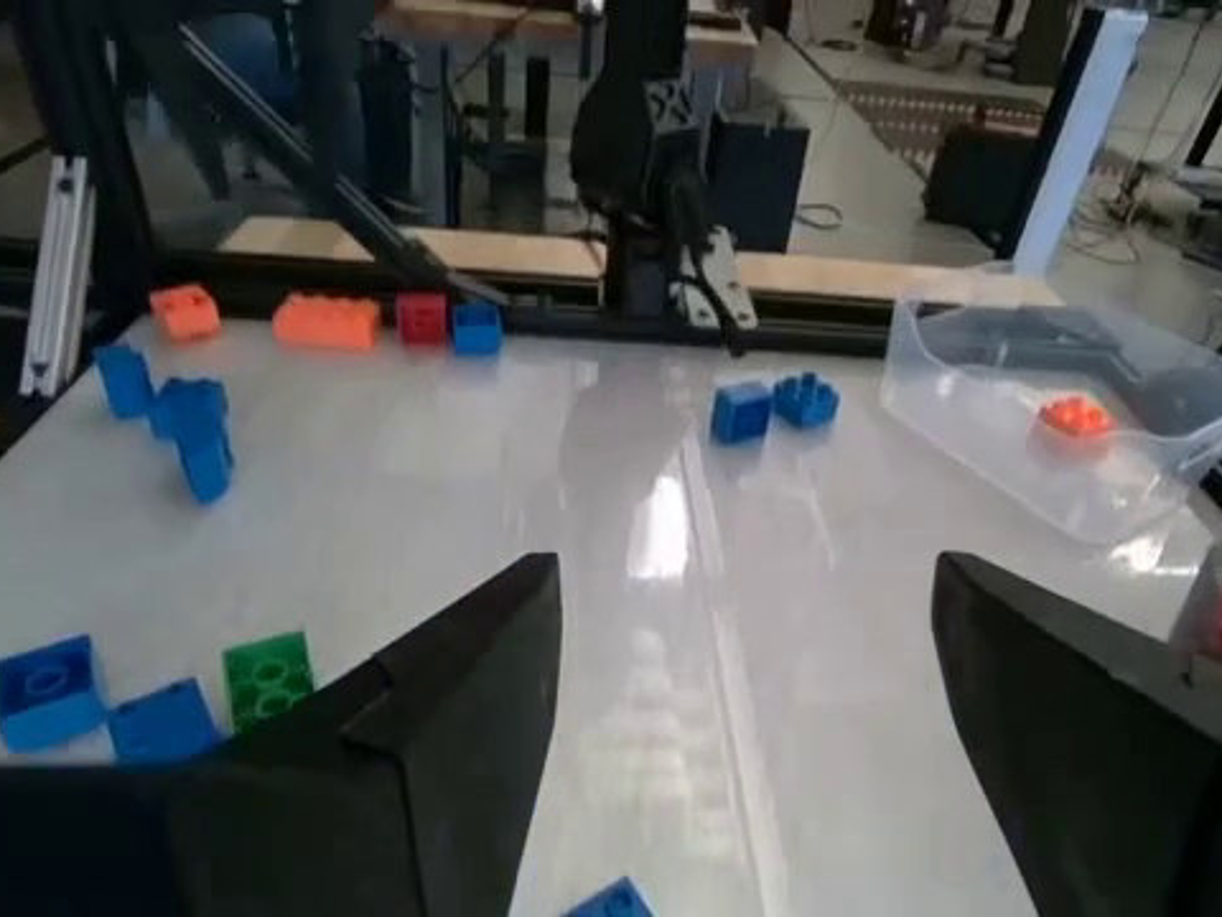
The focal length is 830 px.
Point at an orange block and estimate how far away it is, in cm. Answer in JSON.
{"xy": [316, 319], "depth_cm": 55.7}
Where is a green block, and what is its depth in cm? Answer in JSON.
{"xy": [266, 663], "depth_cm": 32.9}
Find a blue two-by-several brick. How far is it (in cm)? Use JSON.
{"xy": [742, 411], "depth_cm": 50.8}
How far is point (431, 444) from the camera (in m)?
0.49
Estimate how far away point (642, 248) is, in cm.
58.4
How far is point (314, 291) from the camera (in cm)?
60.1
